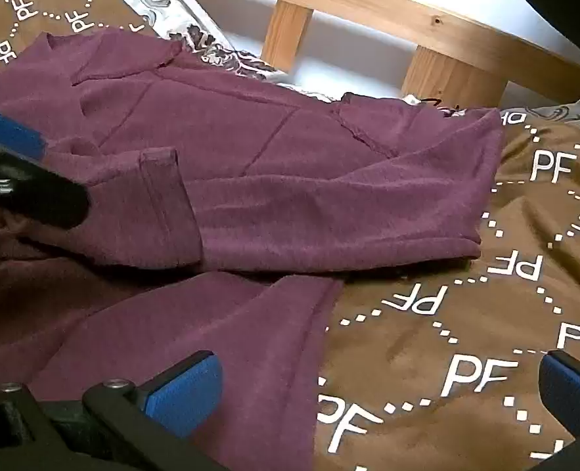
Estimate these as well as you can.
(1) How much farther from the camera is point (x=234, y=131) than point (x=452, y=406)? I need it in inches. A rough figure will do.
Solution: 8
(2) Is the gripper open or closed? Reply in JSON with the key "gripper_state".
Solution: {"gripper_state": "open"}
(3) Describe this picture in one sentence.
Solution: A maroon long-sleeved garment lies spread out on a brown cloth printed with white "PF" letters, with wooden bars behind it and black and blue gripper parts at the edges of the view.
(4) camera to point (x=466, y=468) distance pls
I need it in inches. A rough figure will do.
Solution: 7
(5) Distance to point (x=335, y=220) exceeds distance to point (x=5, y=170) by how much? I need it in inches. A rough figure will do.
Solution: 7
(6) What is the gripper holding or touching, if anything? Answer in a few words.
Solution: Nothing held between its fingers
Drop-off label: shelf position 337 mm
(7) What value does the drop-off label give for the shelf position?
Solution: The label gives a shelf position of 337 mm.
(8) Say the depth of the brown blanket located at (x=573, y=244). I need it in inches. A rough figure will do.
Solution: 11
